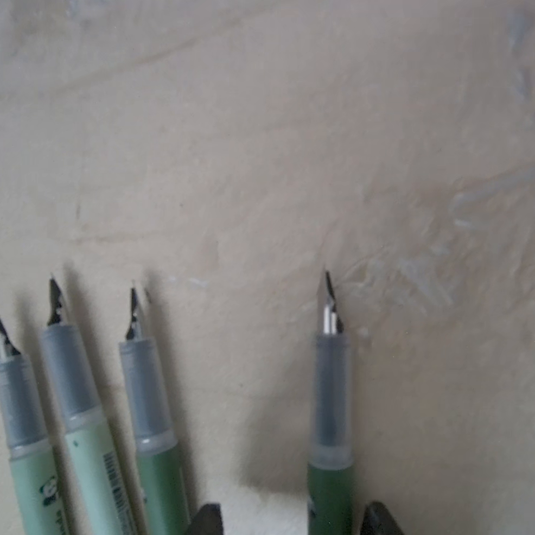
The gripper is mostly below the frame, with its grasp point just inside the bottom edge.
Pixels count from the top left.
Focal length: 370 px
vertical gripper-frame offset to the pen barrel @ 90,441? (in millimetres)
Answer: 8 millimeters up
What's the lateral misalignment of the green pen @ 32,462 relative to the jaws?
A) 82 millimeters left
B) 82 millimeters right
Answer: A)
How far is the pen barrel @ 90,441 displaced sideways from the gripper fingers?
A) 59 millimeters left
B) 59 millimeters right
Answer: A)
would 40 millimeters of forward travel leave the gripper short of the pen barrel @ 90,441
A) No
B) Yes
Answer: A)
